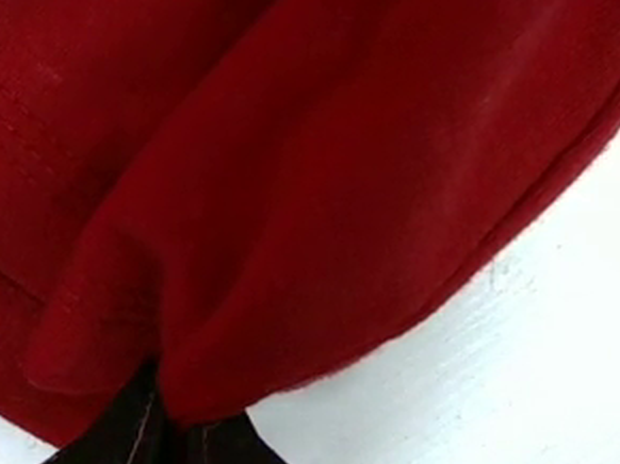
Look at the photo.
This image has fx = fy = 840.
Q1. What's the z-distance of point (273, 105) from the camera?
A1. About 0.128 metres.

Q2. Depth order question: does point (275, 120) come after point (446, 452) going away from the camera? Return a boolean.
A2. False

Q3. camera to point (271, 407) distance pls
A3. About 0.150 metres.

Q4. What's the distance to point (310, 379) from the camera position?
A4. About 0.140 metres.

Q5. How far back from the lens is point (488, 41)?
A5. About 0.121 metres.

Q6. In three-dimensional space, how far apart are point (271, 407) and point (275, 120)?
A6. About 0.053 metres.

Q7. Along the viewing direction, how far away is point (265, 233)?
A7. About 0.129 metres.

